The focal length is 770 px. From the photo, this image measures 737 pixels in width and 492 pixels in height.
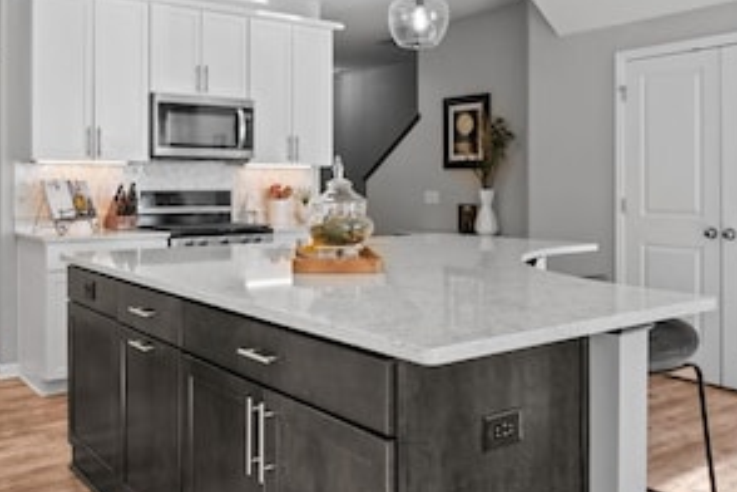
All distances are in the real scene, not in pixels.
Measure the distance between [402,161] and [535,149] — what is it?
206 cm

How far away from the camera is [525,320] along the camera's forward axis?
175 centimetres

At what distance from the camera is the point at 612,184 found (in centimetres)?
538

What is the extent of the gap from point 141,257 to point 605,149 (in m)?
3.54

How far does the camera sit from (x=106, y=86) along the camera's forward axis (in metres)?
4.77

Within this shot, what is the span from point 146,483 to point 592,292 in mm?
1532

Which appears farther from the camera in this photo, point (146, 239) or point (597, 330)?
point (146, 239)

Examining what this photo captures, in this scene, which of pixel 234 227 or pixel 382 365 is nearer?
pixel 382 365

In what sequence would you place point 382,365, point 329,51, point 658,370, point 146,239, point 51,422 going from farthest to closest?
point 329,51 > point 146,239 > point 51,422 > point 658,370 > point 382,365

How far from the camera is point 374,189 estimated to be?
26.4 ft

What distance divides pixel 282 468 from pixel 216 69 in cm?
397

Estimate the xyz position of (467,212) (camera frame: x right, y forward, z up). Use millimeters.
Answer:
(840, 6874, 317)

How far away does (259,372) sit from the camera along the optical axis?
76.4 inches

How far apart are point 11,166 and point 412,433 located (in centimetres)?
403

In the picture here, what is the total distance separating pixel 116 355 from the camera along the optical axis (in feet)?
8.87

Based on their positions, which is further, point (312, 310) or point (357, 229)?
point (357, 229)

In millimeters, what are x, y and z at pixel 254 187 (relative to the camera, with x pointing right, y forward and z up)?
(-930, 6066, 481)

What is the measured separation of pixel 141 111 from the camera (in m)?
4.97

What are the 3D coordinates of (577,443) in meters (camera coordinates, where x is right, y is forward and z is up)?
(0.48, 1.92, -0.45)

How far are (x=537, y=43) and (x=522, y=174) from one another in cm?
114

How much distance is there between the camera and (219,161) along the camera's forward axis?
554 centimetres

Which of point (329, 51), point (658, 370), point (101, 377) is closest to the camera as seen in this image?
point (658, 370)

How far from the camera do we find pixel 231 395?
2.06m
